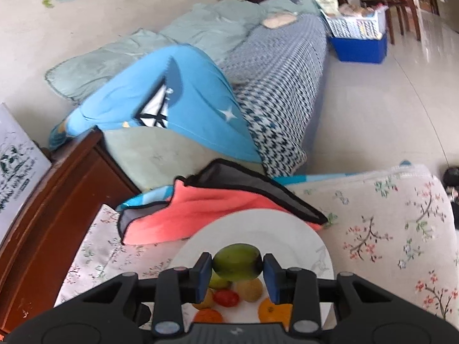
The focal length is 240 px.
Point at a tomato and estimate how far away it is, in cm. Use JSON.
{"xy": [226, 297], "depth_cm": 22.9}
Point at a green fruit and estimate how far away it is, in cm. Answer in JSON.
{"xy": [236, 262], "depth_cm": 13.5}
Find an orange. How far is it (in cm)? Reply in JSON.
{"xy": [276, 311], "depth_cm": 18.7}
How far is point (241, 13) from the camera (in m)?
1.16
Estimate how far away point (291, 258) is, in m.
0.24
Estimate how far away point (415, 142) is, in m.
0.65
